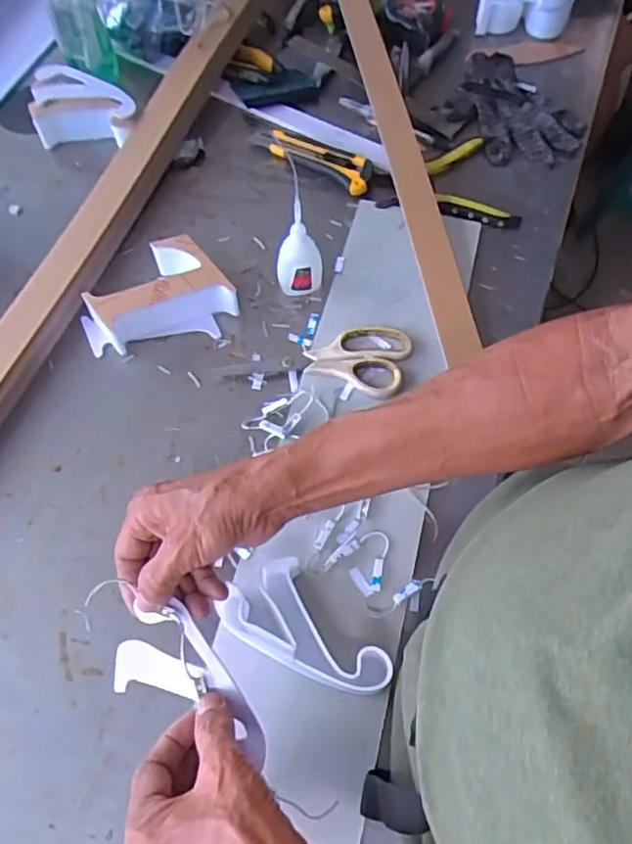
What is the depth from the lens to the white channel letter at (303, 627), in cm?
46.5
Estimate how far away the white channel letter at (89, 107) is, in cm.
73.3
